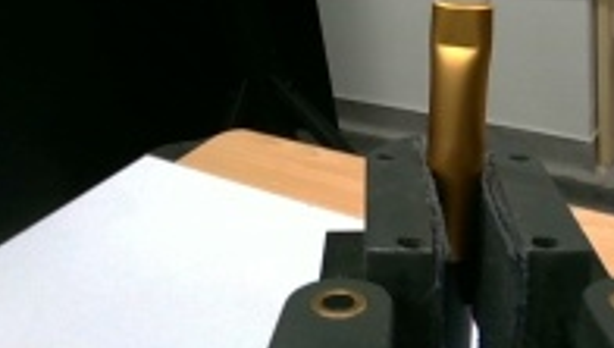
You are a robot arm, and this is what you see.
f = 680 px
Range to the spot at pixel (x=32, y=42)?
It's about 1.360 m away.
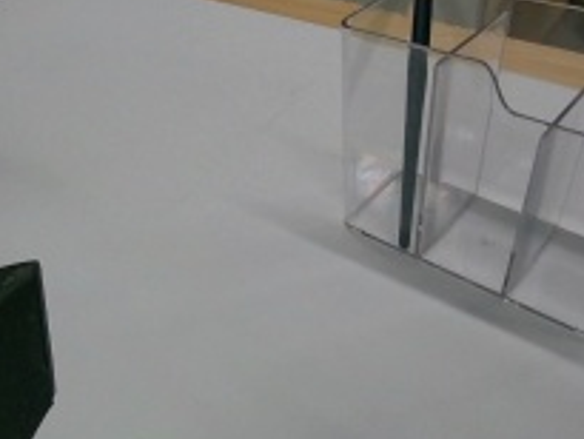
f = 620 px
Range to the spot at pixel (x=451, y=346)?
It's about 0.241 m away.
